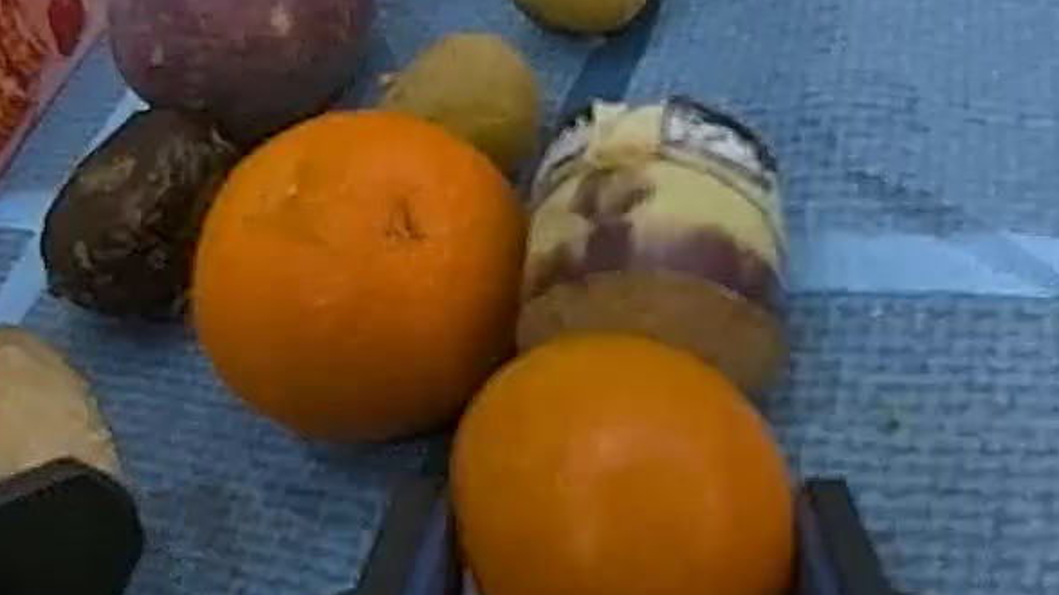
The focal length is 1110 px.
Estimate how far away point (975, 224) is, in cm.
15.0
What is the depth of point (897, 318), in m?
0.145
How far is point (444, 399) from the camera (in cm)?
13.7
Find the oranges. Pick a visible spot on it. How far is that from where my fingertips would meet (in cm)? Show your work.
Where the fingertips would meet: pixel (623, 540), depth ≈ 12.9 cm
Oranges: pixel (621, 518), depth ≈ 10.1 cm
Forward = object depth − fingertip depth = 10.1 − 12.9 = -2.8 cm
Right of the fingertips ≈ 0.0 cm
Down from the fingertips ≈ -1.0 cm
Distance = √(forward² + right² + down²) = √((-2.8)² + 0.0² + (-1.0)²) = 3.0 cm
